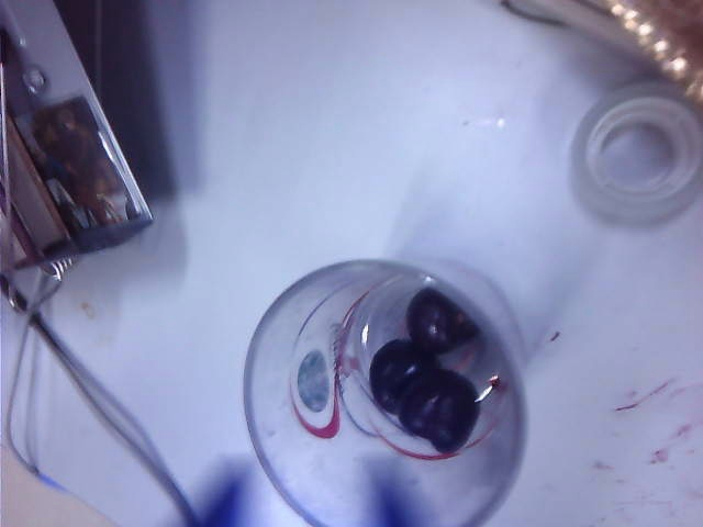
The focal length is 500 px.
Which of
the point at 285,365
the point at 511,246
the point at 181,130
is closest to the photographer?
the point at 285,365

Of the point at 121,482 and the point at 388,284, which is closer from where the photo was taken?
the point at 388,284

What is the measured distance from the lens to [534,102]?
20.1cm

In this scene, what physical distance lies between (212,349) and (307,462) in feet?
0.373

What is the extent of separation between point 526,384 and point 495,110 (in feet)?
0.373

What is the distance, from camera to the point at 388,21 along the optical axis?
0.717ft

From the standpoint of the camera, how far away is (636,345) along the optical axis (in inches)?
7.54

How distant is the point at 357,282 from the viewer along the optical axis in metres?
0.195

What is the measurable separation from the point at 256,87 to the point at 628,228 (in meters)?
0.175

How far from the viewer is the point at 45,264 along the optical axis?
23.6cm

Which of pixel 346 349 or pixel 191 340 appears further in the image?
pixel 191 340

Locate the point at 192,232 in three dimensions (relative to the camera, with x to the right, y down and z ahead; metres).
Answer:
(-0.085, -0.015, 0.258)

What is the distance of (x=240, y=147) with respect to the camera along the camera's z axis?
247 millimetres

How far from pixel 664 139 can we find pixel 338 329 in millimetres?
140

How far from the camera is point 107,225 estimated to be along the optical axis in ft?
0.785

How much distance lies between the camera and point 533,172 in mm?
202

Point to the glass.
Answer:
(280,450)

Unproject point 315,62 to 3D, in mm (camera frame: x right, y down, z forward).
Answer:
(-19, -92, 231)
